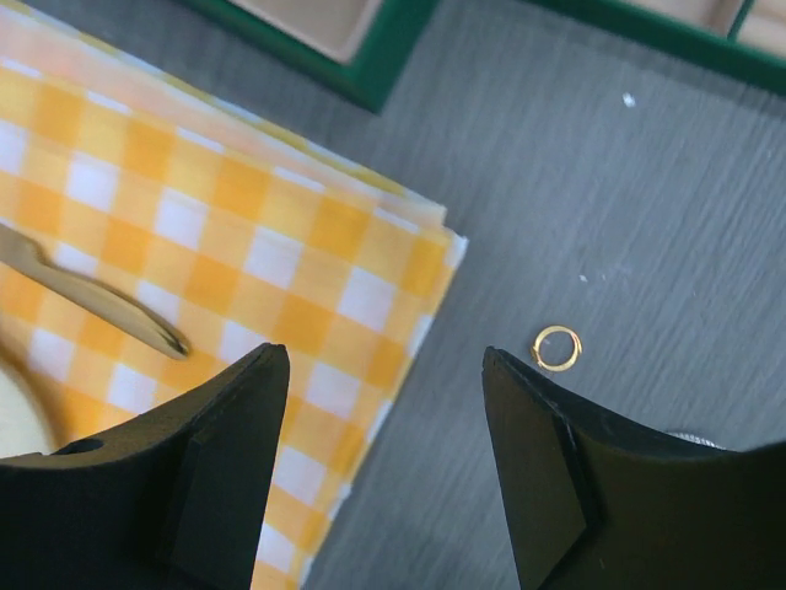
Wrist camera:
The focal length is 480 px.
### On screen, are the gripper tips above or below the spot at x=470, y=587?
Above.

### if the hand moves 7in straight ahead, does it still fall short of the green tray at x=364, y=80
No.

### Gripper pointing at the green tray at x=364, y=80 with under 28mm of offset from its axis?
No.

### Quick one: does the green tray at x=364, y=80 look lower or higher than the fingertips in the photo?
Higher.

